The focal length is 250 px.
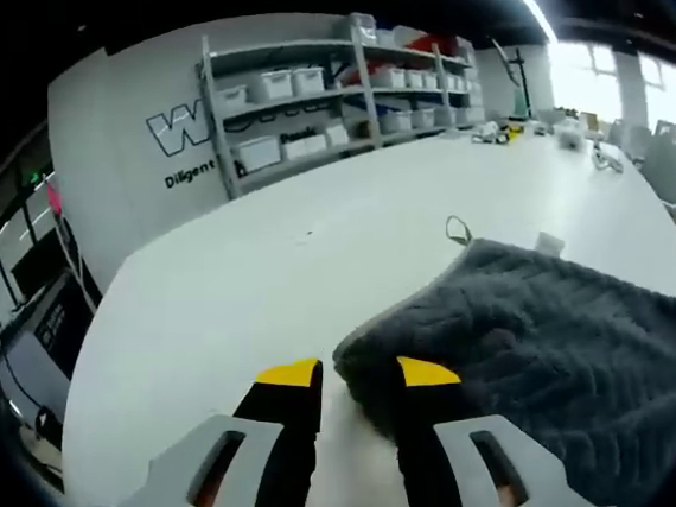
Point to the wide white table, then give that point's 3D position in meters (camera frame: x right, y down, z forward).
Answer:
(268,273), at (-0.094, 0.027, 0.331)

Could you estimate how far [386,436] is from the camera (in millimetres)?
120

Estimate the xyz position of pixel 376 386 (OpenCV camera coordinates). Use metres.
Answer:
(0.020, 0.073, 0.124)

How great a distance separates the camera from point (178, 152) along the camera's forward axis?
83.40 inches

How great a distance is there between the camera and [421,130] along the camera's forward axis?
2.91 metres

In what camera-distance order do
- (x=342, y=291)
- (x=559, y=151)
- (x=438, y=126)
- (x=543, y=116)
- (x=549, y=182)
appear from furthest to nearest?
1. (x=438, y=126)
2. (x=543, y=116)
3. (x=559, y=151)
4. (x=549, y=182)
5. (x=342, y=291)

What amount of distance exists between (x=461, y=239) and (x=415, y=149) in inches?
34.39

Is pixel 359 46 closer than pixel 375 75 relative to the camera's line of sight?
Yes

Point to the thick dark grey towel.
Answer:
(563, 334)

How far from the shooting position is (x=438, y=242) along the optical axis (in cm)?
29.7

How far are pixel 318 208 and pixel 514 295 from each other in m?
0.44

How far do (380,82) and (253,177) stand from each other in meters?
2.02

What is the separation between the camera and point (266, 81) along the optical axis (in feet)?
5.65

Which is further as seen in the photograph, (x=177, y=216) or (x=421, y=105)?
(x=421, y=105)

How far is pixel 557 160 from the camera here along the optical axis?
532mm

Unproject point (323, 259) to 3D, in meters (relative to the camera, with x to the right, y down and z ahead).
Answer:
(-0.019, 0.008, 0.329)

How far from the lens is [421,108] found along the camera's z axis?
3.64 meters

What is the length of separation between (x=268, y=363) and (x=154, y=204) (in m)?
2.77

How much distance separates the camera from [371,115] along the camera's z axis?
2390 millimetres
